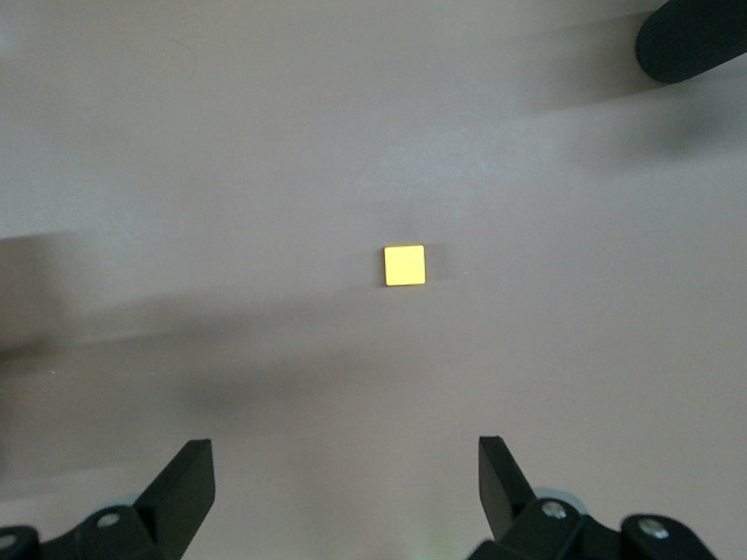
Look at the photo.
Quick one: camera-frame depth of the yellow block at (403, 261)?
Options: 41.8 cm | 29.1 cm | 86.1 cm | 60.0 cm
60.0 cm
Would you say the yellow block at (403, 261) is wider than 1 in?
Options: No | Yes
Yes
